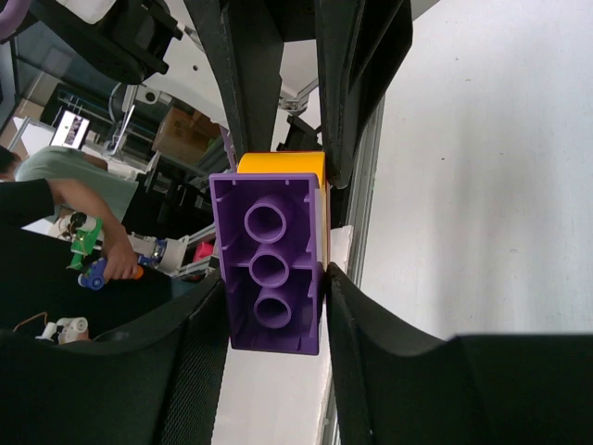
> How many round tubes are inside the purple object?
Three tubes
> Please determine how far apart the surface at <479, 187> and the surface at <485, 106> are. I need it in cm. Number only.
11.0
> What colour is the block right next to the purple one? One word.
Orange
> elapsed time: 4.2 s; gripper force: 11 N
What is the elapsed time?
The elapsed time is 4.2 s.
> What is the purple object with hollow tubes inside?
It is a toy building brick seen from its underside.
